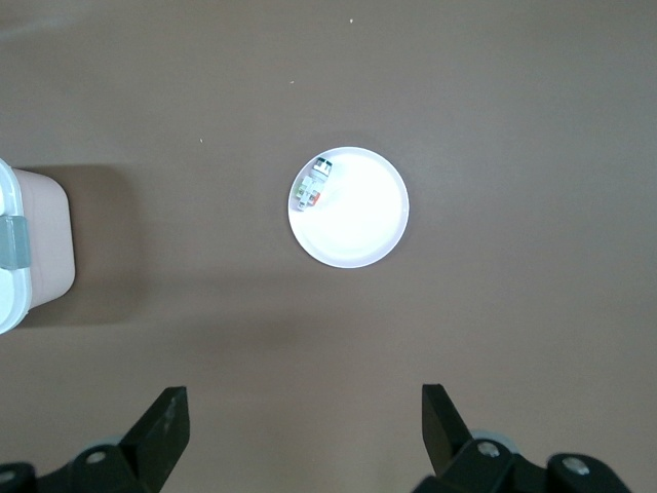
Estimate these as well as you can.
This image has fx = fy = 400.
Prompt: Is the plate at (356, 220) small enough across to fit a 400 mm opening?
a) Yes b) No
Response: a

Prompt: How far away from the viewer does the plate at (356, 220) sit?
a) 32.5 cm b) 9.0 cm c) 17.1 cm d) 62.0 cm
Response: d

